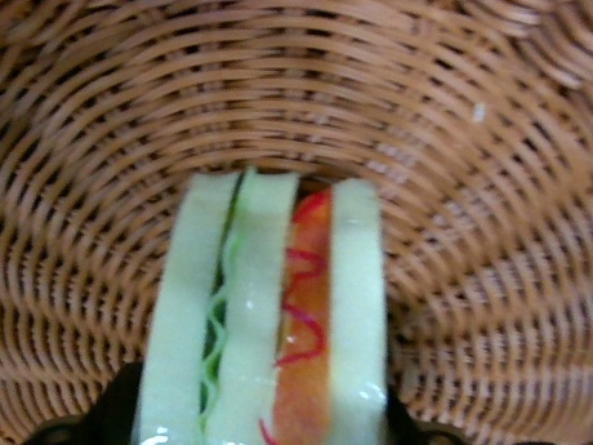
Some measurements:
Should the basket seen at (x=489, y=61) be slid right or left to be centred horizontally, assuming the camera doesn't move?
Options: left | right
left
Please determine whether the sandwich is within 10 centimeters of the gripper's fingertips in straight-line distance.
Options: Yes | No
Yes
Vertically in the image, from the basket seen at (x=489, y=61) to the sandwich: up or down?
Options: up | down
down
